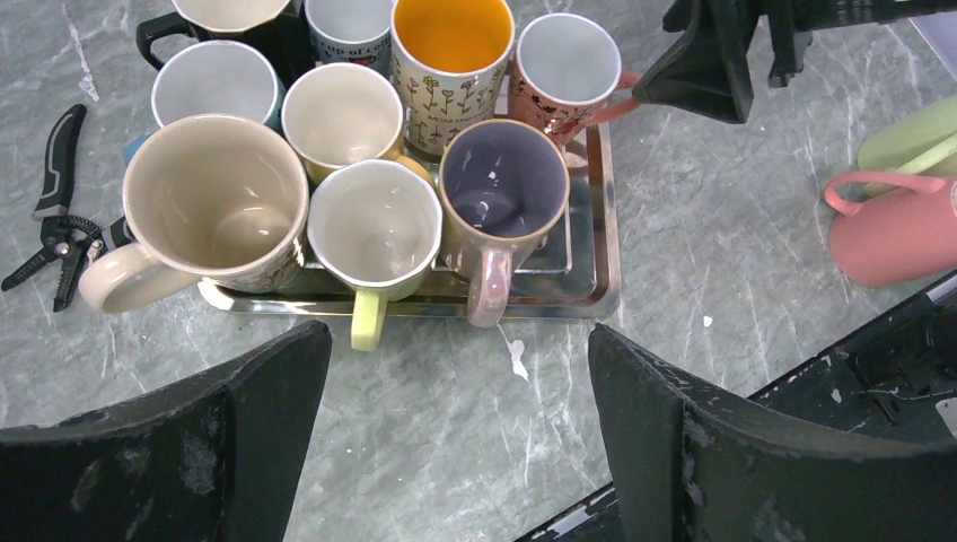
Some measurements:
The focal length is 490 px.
I need to move sideways to line up with the tray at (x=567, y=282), and the move is 8.3 centimetres right.
I need to move sideways to line up with the yellow-handled mug at (x=374, y=230), and the move is 7.8 centimetres left.
The remaining forward travel before the fingers are even with the yellow-handled mug at (x=374, y=230) is 19.1 centimetres.
Measured along the approach axis, the fingertips are short of the tray by 18.3 centimetres.
